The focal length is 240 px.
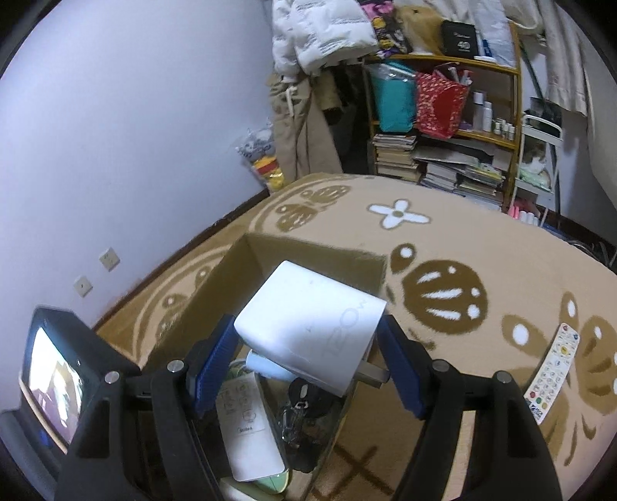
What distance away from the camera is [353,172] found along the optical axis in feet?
3.914

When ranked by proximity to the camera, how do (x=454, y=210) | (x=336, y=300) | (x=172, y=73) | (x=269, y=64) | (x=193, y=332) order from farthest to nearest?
(x=269, y=64)
(x=172, y=73)
(x=454, y=210)
(x=193, y=332)
(x=336, y=300)

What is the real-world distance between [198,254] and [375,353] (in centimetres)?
37.5

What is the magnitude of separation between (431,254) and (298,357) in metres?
0.280

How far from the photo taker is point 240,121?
107.0 centimetres

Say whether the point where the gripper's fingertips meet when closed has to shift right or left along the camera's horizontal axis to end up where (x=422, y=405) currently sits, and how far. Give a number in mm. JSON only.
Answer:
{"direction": "right", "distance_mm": 35}

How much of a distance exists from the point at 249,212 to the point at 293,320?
46.5cm

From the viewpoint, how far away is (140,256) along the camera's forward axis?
953 mm

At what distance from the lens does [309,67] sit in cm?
64.3

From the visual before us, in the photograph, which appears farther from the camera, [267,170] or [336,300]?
[267,170]

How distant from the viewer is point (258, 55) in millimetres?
949

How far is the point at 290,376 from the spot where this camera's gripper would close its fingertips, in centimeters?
10.6

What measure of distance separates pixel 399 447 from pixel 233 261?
9.39 inches

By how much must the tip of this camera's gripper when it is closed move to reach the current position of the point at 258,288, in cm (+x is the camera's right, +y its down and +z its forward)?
(-5.7, 0.0, 13.8)

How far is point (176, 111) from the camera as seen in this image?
0.826 m

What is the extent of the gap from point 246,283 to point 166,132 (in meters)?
1.017

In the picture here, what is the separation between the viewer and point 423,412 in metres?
0.056

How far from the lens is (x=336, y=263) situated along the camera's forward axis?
0.208 m

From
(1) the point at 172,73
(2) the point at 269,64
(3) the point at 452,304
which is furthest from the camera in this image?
(2) the point at 269,64

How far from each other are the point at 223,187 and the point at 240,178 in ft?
0.351

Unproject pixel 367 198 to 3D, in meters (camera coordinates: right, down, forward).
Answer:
(0.117, -0.113, 0.447)

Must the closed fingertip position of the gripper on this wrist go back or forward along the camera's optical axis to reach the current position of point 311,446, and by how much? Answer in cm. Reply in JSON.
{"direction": "forward", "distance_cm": 2.2}

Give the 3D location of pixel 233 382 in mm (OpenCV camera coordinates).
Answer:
(-72, 125, 204)

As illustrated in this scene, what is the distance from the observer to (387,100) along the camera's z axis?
77.5 cm

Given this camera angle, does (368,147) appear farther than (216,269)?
Yes

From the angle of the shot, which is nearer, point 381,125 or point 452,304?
point 452,304

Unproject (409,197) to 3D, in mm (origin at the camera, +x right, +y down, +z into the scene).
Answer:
(199, -115, 425)
